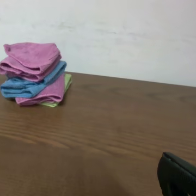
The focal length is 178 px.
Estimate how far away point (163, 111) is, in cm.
45.1
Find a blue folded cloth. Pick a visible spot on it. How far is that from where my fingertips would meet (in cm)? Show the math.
Where the fingertips would meet: at (74, 161), depth ≈ 9.5 cm
Blue folded cloth: at (28, 86), depth ≈ 39.6 cm
Forward = object depth - fingertip depth = 39.6 - 9.5 = 30.1 cm
Right of the fingertips ≈ -10.5 cm
Down from the fingertips ≈ -6.0 cm
Total distance = sqrt(forward^2 + right^2 + down^2) = sqrt(30.1^2 + (-10.5)^2 + (-6.0)^2) = 32.4 cm
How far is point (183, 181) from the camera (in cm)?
7.3
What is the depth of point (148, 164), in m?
0.30
